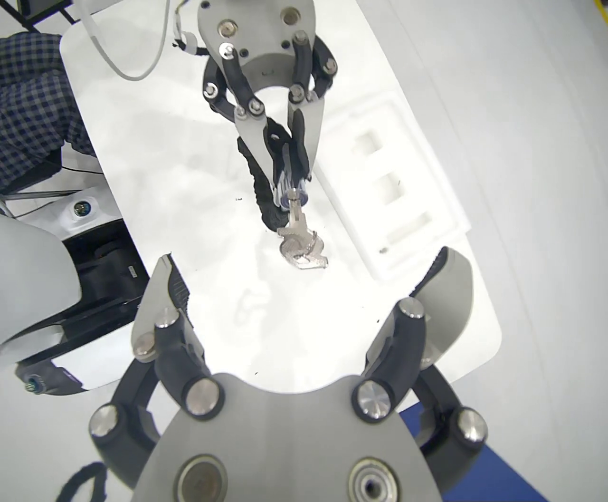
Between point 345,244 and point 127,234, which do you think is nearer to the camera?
point 345,244

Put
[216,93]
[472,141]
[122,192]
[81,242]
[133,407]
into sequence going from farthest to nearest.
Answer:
1. [472,141]
2. [81,242]
3. [122,192]
4. [216,93]
5. [133,407]

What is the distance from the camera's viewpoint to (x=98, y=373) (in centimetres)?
65.3

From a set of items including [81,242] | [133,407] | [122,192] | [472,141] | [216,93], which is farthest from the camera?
[472,141]

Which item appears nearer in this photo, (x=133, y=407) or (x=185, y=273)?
(x=133, y=407)

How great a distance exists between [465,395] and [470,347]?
0.974m

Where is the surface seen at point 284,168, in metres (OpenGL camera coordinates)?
(-0.009, 0.053, -0.161)

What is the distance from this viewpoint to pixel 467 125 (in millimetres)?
1092

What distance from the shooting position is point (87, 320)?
650mm

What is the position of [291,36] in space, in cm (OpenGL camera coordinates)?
(-0.3, 13.3, -14.0)

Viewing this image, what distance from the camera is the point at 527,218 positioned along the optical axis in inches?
43.78

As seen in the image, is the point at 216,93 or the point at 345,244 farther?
the point at 345,244

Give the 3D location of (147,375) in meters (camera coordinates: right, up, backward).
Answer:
(-0.050, -0.045, -0.074)

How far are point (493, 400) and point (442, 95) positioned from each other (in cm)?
161.2

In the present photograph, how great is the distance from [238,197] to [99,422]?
0.395 meters

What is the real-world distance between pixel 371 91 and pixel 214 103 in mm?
412

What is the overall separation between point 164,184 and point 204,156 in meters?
0.091

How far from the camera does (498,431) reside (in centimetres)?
109.1

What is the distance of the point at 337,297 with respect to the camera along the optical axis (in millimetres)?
443

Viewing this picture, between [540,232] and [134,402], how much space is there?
1.729m

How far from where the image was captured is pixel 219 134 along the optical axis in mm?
423

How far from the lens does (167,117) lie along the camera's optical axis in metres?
0.416

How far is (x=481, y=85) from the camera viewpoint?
1092 mm
